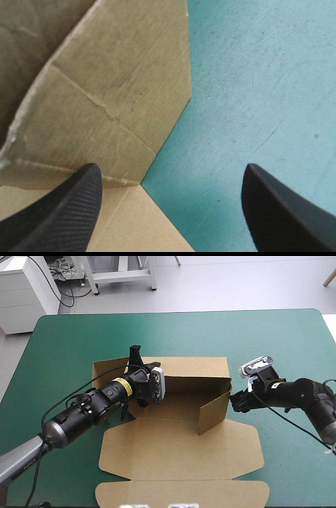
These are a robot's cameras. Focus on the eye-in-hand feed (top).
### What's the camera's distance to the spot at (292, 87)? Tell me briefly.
Looks like 25.5 centimetres.

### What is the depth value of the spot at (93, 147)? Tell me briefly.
Close to 12.4 centimetres.

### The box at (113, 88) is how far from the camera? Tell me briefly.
11.5 centimetres, roughly.

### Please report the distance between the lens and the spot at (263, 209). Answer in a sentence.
It's about 9.8 centimetres away.

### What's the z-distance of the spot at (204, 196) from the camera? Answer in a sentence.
Its depth is about 23.0 centimetres.

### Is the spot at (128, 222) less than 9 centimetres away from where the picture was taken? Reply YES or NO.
NO.

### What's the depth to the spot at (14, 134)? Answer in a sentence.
It's about 7.9 centimetres away.

